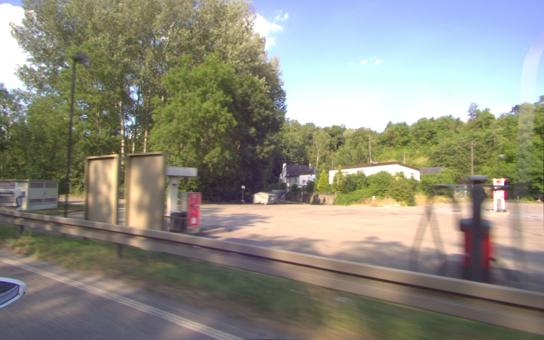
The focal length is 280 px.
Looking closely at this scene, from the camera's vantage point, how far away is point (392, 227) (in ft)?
47.1

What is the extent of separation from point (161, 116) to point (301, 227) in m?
20.0

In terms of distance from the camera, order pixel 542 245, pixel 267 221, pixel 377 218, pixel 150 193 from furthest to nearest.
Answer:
pixel 377 218
pixel 267 221
pixel 542 245
pixel 150 193

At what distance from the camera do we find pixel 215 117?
27.2m

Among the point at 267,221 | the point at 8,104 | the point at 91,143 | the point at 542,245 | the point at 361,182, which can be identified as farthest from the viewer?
the point at 361,182

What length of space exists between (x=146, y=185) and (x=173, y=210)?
13.5 feet

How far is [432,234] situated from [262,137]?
25.0 meters

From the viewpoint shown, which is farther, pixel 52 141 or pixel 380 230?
pixel 52 141

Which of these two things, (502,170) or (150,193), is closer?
(150,193)

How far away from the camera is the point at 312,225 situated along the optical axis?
46.4ft

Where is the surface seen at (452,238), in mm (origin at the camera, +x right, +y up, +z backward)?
(7400, -2494, -11463)

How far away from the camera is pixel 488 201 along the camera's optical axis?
194 inches

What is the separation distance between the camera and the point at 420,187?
58545mm

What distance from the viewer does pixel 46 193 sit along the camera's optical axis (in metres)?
17.9

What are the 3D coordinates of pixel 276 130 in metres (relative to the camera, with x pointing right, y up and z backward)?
(0.49, 5.57, -36.17)

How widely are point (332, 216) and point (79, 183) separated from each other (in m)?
30.7

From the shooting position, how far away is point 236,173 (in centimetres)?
3379

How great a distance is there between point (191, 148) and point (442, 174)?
62455 mm

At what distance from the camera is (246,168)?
33.3 metres

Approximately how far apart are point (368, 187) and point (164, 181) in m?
45.6

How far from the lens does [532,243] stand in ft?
34.5

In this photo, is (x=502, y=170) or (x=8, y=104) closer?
(x=8, y=104)

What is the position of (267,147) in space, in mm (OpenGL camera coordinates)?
(-608, 3329, -34732)
